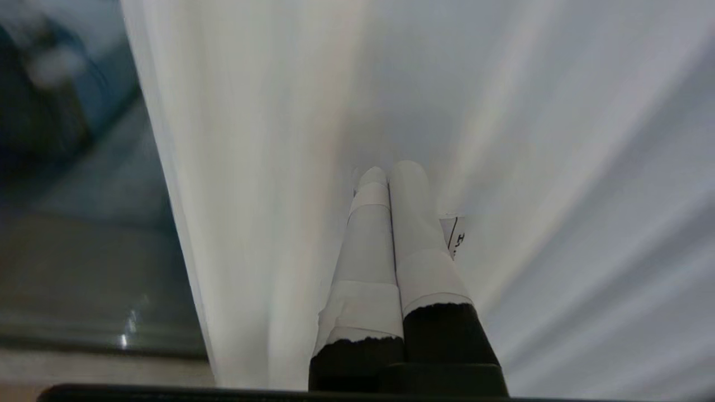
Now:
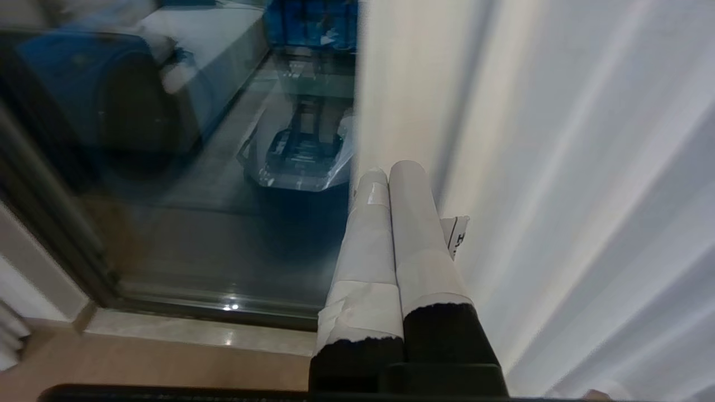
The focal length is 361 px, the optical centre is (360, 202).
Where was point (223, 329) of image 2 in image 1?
[94, 363]
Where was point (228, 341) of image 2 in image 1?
[102, 378]
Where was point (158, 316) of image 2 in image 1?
[7, 349]
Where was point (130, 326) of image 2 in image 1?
out of view
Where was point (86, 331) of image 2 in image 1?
out of view
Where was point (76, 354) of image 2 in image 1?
out of view
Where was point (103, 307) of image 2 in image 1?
out of view
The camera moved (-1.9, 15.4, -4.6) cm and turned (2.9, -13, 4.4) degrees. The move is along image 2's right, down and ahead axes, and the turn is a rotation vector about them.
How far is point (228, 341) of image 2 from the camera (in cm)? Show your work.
In image 1: (102, 378)
Lens distortion: small
Without the rotation = (102, 378) rotated by (-2.9, 13, -4.4) degrees = (218, 393)
Parallax in y = 393 - 341 = 52 px
Pixels from centre = 393 - 202 = 191 px
Depth = (focal length * move down - pixels from centre * move ahead) / parallax = (361 * 15.4 - 191 * (-4.6)) / 52 = (5559.4 - (-878.6)) / 52 = 6438 / 52 = 123.8 cm
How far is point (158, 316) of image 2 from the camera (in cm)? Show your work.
In image 1: (7, 349)
Lens distortion: small
Without the rotation = (7, 349) rotated by (-2.9, 13, -4.4) degrees = (145, 365)
Parallax in y = 365 - 316 = 49 px
Pixels from centre = 365 - 202 = 163 px
Depth = (focal length * move down - pixels from centre * move ahead) / parallax = (361 * 15.4 - 163 * (-4.6)) / 49 = (5559.4 - (-749.8)) / 49 = 6309.2 / 49 = 128.8 cm
